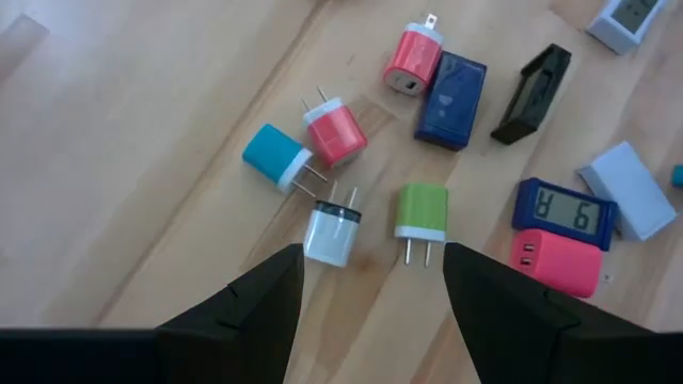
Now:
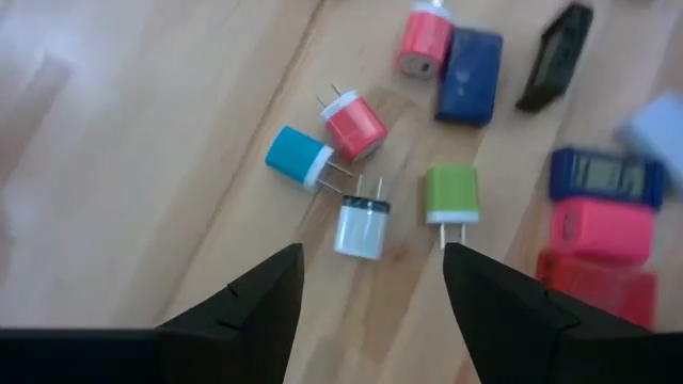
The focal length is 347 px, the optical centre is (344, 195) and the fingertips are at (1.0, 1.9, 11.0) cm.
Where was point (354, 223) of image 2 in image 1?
[324, 228]
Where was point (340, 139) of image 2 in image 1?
[321, 144]
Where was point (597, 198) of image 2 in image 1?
[554, 232]
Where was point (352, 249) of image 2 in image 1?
[319, 254]
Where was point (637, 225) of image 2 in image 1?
[588, 260]
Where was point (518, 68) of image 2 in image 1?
[496, 100]
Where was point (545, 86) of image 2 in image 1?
[520, 120]
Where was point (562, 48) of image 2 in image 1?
[540, 86]
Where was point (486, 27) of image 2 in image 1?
[471, 56]
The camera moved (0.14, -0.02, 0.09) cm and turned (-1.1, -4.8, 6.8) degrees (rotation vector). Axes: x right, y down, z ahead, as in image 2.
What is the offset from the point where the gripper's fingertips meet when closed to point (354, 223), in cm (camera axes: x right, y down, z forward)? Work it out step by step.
In image 1: (324, 228)
Lens distortion: small
Without the rotation = (324, 228) rotated by (1.1, 4.8, -6.8) degrees = (357, 222)
Parallax in x = 357 - 354 = 3 px, too small to triangulate
Depth by eye: about 19.9 cm
Right of the camera = (x - centre x) * depth / focal length = (354 - 344) * 19.9 / 347 = 0.6 cm
Down from the camera = (y - centre y) * depth / focal length = (223 - 195) * 19.9 / 347 = 1.6 cm
Offset = (right, down, depth) - fingertips = (0.6, 1.6, 19.9) - (1.0, 1.9, 11.0) = (-0.4, -0.3, 8.9) cm
Would closing now pinch that exact spot? no
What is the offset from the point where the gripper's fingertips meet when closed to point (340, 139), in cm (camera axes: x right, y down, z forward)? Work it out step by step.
In image 1: (321, 144)
Lens distortion: small
Without the rotation = (321, 144) rotated by (1.1, 4.8, -6.8) degrees = (344, 139)
Parallax in x = 344 - 340 = 4 px, too small to triangulate
Depth by eye: about 20.9 cm
Right of the camera = (x - centre x) * depth / focal length = (340 - 344) * 20.9 / 347 = -0.2 cm
Down from the camera = (y - centre y) * depth / focal length = (139 - 195) * 20.9 / 347 = -3.4 cm
Offset = (right, down, depth) - fingertips = (-0.2, -3.4, 20.9) - (1.0, 1.9, 11.0) = (-1.2, -5.3, 9.9) cm
Would closing now pinch that exact spot? no
